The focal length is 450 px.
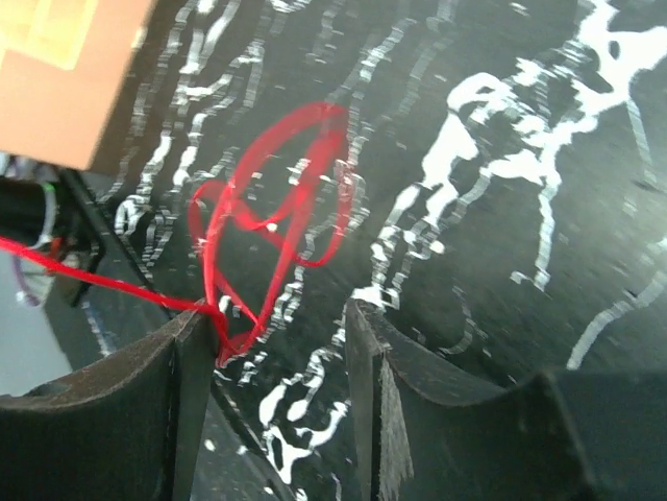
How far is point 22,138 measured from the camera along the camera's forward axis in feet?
1.120

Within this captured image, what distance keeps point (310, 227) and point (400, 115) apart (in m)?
0.072

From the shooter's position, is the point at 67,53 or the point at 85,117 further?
the point at 85,117

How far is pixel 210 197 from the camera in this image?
290mm

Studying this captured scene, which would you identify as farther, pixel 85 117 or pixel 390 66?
pixel 85 117

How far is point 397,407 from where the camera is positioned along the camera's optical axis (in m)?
0.073

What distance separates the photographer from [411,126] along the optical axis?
0.695 feet

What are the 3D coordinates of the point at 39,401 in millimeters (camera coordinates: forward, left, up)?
(59, 41, -21)

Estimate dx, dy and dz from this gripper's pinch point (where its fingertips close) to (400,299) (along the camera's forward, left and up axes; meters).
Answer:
(0.058, -0.048, -0.003)

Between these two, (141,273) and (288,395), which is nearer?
(288,395)

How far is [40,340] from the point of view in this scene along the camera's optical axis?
0.420 meters

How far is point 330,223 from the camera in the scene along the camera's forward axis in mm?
232

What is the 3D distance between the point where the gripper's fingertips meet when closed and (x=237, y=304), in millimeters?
125

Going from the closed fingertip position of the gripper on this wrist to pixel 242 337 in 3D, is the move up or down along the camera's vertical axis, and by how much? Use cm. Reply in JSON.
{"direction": "down", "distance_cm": 3.2}

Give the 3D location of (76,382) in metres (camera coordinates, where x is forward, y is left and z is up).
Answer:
(0.075, 0.045, -0.023)

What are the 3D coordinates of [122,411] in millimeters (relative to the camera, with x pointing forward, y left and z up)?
(67, 33, -25)

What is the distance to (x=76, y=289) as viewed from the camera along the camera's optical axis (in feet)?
1.239

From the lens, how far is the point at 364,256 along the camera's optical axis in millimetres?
219

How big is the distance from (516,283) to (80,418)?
0.530 ft

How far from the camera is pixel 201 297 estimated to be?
0.285 m

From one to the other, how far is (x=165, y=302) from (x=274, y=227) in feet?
0.366

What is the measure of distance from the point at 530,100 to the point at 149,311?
0.274 metres

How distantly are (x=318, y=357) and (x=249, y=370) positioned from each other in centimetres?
5.0

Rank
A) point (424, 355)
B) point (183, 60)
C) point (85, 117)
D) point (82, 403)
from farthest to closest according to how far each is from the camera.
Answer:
1. point (85, 117)
2. point (183, 60)
3. point (424, 355)
4. point (82, 403)

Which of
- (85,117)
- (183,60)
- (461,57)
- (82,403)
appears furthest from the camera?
(85,117)

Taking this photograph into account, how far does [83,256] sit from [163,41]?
19.0 cm

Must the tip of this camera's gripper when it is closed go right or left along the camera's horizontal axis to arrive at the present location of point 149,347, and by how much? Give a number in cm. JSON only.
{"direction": "left", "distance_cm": 2.3}
